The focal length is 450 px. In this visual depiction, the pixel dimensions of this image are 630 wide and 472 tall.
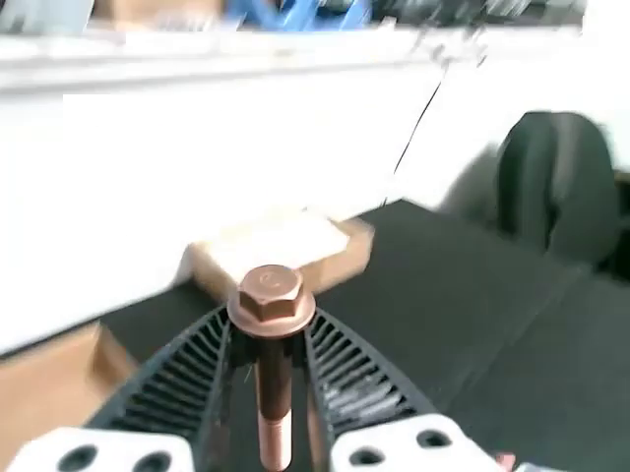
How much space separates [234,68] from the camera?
411 millimetres

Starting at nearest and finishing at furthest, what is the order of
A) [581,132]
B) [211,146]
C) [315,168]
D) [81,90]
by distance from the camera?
[81,90] → [211,146] → [315,168] → [581,132]

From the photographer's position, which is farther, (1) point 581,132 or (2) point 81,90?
(1) point 581,132

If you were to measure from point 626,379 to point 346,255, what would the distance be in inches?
12.07

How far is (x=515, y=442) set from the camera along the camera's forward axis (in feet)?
1.215

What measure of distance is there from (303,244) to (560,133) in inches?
25.18

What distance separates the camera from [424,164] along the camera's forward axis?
77.5 centimetres

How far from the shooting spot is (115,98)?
1.187ft

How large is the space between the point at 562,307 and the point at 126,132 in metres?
0.515

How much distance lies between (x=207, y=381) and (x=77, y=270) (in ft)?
1.175

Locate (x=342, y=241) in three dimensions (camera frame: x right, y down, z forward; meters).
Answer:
(0.043, 0.013, 0.517)

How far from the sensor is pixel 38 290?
0.383 m

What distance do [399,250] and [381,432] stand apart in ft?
1.798

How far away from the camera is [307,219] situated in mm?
556

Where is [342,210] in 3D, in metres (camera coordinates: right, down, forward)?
(0.054, -0.029, 0.653)

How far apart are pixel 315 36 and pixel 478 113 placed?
50.3 centimetres

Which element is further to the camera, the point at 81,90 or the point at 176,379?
the point at 81,90

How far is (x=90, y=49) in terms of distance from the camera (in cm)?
31.3

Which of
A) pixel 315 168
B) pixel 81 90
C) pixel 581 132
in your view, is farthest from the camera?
pixel 581 132

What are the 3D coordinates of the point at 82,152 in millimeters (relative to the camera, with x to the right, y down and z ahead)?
(-180, -63, 362)

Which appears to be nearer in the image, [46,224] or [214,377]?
[214,377]

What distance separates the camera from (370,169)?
0.663 meters

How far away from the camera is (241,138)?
0.470m
